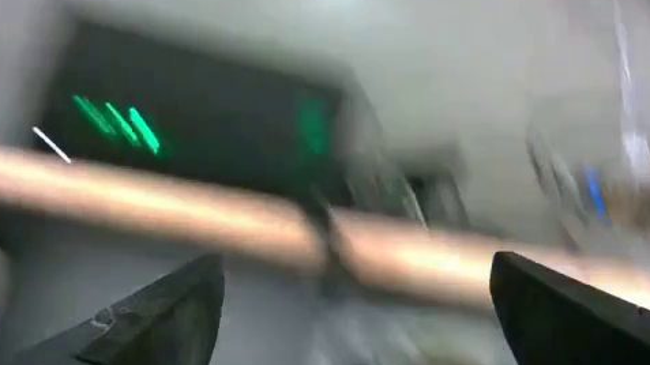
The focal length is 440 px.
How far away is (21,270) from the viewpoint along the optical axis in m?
0.281

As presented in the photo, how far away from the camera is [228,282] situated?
0.289 meters

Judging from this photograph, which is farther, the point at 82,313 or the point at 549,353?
the point at 82,313

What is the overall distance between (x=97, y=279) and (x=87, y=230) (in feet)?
0.107

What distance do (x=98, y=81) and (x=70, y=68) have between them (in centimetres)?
2.0

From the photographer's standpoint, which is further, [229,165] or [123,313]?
[229,165]

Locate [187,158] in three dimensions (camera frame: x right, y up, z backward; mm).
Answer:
(-92, 16, -296)

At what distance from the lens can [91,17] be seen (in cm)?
29.5

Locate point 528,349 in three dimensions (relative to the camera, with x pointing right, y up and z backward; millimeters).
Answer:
(42, -35, -90)

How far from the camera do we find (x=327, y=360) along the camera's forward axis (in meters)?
0.289

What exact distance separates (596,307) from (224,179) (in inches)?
9.90

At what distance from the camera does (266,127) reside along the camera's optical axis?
0.996 feet

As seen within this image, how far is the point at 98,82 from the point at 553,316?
29.9 centimetres

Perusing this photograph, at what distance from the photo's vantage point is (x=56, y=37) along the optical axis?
29.2 centimetres

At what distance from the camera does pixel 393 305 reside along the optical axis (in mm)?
291

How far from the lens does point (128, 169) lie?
0.959ft

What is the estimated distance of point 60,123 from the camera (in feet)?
0.947

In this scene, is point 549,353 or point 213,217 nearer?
point 549,353

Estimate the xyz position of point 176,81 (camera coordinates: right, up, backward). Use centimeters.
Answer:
(-9.9, 6.8, -29.8)

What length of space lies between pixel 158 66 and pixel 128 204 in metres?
0.094

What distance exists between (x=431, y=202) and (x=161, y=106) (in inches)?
7.68
